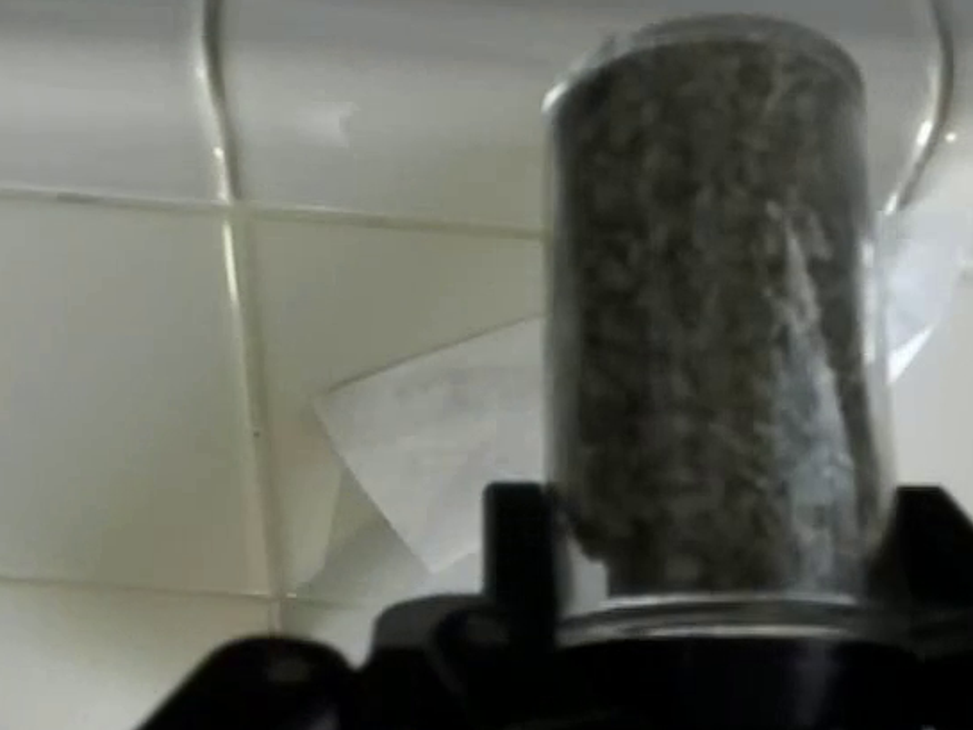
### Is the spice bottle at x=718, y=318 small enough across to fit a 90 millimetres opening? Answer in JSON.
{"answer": true}

